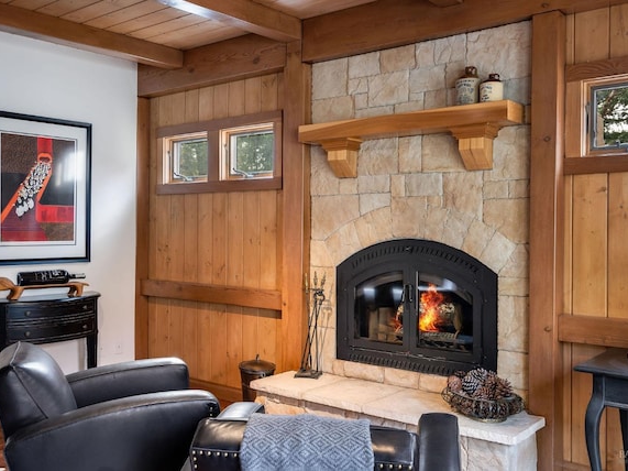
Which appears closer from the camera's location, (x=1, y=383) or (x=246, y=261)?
(x=1, y=383)

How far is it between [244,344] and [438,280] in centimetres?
175

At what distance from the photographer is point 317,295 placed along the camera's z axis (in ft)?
14.4

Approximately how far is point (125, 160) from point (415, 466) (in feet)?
14.4

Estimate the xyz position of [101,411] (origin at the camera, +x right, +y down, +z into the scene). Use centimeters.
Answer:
(-81, 67, 253)

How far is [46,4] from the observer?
14.0ft

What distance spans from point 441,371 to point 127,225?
2998mm

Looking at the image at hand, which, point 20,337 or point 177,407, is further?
point 20,337

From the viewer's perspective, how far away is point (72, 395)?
2.80 m

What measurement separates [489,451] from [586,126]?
169 centimetres

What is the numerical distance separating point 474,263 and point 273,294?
5.07ft

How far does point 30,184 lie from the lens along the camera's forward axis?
485cm

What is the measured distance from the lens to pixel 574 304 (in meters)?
3.40

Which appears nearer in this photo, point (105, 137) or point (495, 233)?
point (495, 233)

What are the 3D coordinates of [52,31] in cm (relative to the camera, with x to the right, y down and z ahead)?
(-178, -139, 449)

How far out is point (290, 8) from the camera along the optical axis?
419 centimetres

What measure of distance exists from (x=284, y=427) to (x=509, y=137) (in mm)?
2376

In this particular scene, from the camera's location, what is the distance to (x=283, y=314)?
14.9ft

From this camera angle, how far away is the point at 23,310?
4.43m

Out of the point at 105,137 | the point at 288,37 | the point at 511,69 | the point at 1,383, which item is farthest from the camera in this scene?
the point at 105,137

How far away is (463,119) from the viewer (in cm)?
354

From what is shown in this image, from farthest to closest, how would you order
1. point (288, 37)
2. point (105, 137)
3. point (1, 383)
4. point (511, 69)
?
point (105, 137) > point (288, 37) > point (511, 69) > point (1, 383)

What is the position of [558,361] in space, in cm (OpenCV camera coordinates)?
(125, 64, 341)
